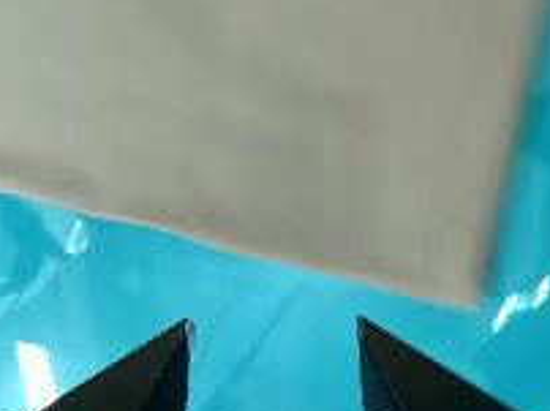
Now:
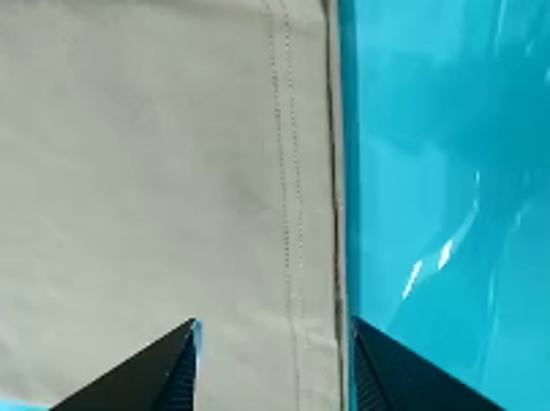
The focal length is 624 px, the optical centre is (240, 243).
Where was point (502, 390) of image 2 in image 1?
out of view
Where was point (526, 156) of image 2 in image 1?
out of view
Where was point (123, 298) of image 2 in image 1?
[232, 232]
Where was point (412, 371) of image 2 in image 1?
on the gripper
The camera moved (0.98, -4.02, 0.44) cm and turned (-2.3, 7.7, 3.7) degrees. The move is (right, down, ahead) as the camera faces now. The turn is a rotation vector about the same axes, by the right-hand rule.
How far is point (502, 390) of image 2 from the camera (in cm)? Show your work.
Match in image 1: out of view, so can't triangulate
Depth ≈ 24.8 cm
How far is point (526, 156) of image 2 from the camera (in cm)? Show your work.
Match in image 1: out of view, so can't triangulate
Depth ≈ 20.6 cm
